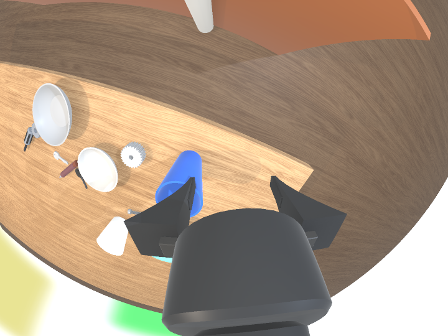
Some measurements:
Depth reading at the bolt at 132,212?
382 mm
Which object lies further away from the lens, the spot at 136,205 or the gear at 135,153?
the spot at 136,205
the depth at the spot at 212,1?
464 mm
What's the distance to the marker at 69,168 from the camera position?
311 mm
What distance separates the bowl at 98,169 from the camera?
328 mm
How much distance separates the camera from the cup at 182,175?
231 mm
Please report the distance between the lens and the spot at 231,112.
1045 mm
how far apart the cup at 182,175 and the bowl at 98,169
240 mm
